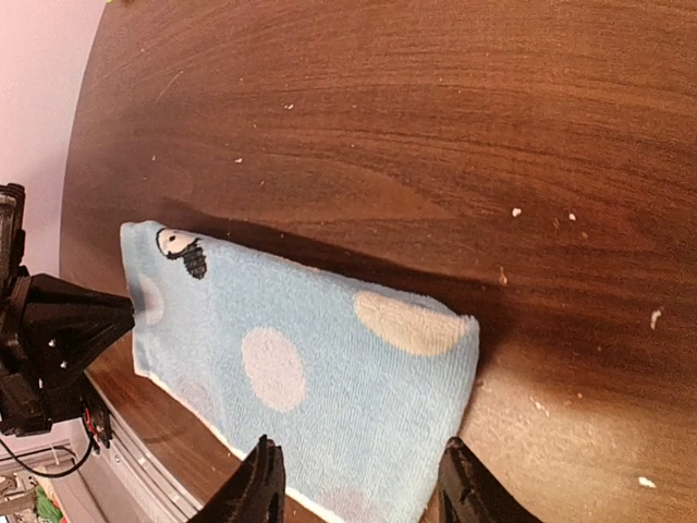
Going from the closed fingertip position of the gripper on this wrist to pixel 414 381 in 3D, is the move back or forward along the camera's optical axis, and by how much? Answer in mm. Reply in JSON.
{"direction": "forward", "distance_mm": 44}

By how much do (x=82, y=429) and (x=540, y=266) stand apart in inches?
27.69

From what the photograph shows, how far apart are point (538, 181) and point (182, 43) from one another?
0.987 ft

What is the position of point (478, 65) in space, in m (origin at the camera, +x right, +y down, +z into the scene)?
(0.052, -0.080, 0.133)

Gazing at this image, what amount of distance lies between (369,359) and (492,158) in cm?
9.3

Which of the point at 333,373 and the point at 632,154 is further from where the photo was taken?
the point at 333,373

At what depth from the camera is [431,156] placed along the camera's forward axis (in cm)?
14.7

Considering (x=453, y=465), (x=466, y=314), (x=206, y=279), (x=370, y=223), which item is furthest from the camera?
(x=206, y=279)

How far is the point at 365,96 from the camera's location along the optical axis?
0.535 ft

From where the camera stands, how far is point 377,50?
15.9 centimetres

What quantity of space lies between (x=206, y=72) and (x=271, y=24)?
0.069 meters

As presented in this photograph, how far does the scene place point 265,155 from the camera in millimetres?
200

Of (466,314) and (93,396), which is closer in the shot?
(466,314)

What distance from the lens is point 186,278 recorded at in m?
0.207

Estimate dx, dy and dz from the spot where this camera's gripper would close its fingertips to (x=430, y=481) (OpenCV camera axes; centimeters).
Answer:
(3.1, 3.9, 4.2)

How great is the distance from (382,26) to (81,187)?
0.467 meters

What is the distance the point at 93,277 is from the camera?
1.229ft

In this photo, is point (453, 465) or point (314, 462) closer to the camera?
point (453, 465)

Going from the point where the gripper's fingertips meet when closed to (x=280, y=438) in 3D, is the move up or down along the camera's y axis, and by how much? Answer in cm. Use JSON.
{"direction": "down", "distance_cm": 4.1}

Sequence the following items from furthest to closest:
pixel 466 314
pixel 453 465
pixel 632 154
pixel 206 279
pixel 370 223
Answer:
pixel 206 279
pixel 370 223
pixel 466 314
pixel 632 154
pixel 453 465

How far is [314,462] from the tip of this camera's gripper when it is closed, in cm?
9.2

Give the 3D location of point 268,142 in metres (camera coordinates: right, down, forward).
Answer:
(-0.048, -0.066, 0.198)

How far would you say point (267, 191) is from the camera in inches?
7.81

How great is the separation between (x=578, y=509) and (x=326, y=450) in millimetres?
121

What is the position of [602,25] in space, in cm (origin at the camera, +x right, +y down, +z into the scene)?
(9.9, -9.3, 10.3)

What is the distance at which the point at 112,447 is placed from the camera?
378mm

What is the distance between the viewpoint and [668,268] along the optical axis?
97 millimetres
